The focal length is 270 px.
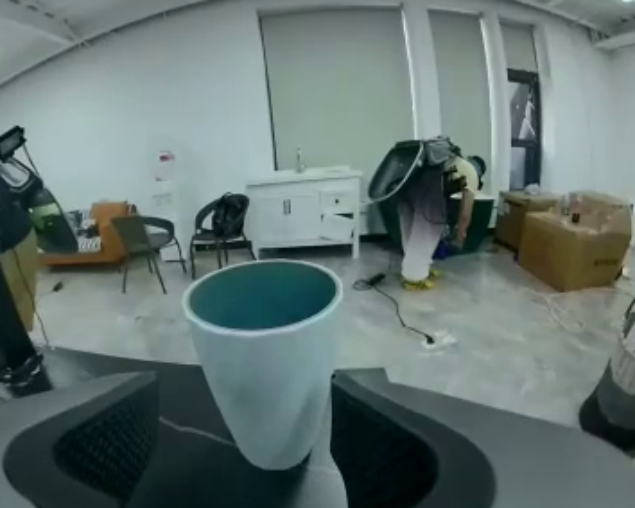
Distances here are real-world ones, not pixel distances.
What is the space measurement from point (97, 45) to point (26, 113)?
1.469 m

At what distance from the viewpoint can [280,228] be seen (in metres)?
2.465

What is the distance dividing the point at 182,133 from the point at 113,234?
132.8 cm

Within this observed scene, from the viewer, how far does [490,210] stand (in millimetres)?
2533

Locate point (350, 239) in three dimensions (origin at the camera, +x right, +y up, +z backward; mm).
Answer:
(309, 131, -2567)

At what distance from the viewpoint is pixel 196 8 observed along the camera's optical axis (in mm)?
2081

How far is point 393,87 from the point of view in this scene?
2730mm

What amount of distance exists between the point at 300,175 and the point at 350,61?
57.17 inches

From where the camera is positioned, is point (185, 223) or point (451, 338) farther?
point (185, 223)

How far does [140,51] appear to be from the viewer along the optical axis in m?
2.127

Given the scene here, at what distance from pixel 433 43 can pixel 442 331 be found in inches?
113.89

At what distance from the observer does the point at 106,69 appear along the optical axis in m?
2.109

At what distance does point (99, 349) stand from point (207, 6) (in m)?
3.401

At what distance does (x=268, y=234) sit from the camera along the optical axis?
2.468m

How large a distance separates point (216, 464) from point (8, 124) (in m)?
4.960

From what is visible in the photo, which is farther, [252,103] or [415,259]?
[252,103]

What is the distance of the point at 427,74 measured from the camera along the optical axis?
2602mm

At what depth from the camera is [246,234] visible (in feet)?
8.005

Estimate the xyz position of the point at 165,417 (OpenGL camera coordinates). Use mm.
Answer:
(-123, -145, -191)

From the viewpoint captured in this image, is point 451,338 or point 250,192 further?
point 250,192

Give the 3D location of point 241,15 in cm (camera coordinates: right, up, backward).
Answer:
(-65.8, 251.7, -219.6)
